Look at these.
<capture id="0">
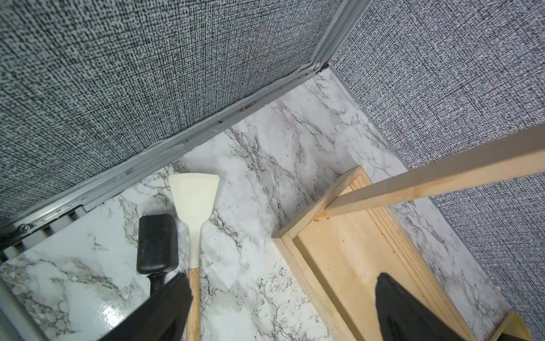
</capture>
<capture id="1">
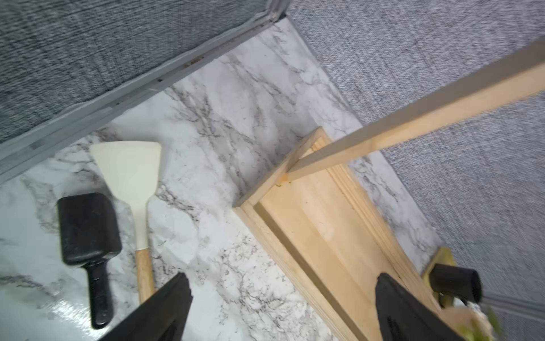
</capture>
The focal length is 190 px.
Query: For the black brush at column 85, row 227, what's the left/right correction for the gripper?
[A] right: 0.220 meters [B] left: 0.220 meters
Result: [B]
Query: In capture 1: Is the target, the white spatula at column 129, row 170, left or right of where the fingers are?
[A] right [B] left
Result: [B]
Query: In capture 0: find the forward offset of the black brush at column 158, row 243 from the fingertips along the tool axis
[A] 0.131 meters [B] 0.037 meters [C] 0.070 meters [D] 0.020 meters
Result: [A]
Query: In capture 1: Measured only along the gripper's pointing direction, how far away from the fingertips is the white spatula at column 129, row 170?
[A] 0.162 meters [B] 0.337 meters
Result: [A]
